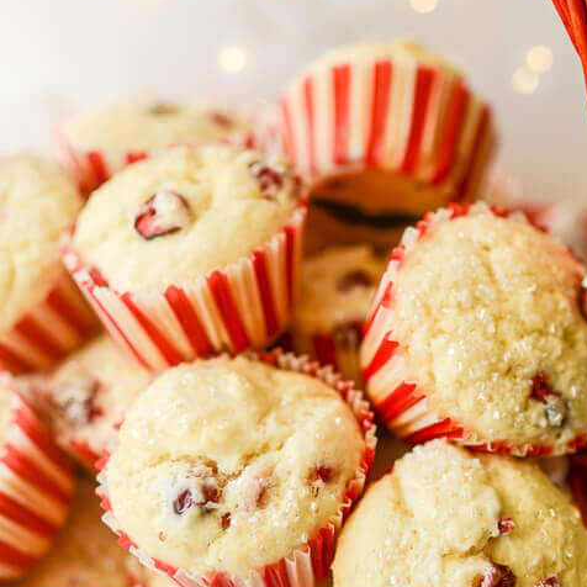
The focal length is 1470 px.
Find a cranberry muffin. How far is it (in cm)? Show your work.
Position in the image: (239, 474)
Opposite edges: (121, 538), (365, 407)
Size in the image = √((365 - 121)² + (538 - 407)²) = 277 px
Real size ≈ 6.5 cm
Distance = focal length · real size / size in the image = 1470 · 6.5 / 277 = 34.5 cm
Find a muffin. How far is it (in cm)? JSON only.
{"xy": [466, 581], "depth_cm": 33.5}
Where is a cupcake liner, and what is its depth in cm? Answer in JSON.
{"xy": [295, 562], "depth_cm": 34.4}
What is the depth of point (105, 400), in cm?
38.4
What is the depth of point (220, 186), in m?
0.37
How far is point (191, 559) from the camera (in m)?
0.34
